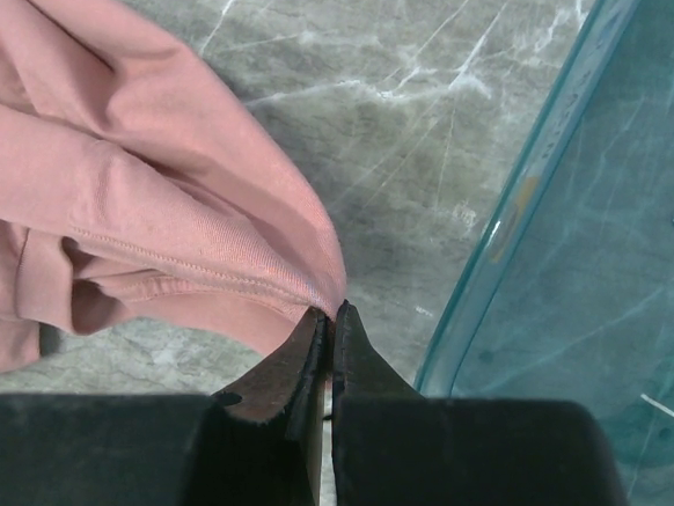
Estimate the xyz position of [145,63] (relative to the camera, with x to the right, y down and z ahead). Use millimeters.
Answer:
(-89, -88, 213)

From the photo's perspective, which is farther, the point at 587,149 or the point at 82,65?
the point at 587,149

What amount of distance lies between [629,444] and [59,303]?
344 millimetres

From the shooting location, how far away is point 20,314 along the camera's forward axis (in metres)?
0.24

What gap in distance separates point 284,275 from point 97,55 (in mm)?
156

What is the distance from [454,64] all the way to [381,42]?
0.04 meters

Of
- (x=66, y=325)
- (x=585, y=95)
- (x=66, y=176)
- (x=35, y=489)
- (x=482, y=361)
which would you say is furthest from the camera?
(x=482, y=361)

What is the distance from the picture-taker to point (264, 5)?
0.792 feet

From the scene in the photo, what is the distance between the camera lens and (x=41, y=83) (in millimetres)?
212

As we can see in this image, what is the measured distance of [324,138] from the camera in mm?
251

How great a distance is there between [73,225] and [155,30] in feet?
0.31

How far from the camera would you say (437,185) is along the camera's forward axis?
0.837ft

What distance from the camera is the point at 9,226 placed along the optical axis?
0.23 metres

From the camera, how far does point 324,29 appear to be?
0.24m

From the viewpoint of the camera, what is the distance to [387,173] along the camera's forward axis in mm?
254

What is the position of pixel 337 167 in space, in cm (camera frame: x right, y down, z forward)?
(0.0, -4.7, 25.4)

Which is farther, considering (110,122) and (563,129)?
(110,122)
